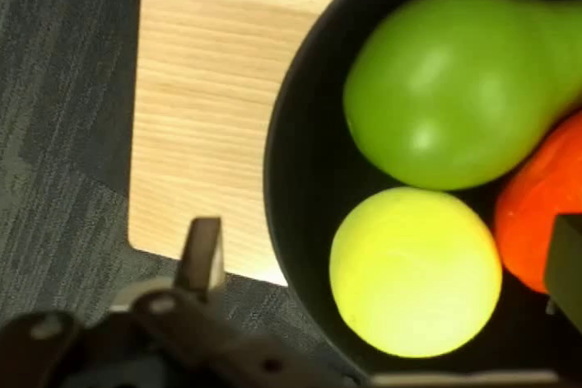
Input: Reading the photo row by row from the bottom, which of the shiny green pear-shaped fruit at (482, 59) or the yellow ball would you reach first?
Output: the yellow ball
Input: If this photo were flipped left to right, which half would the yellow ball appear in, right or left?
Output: left
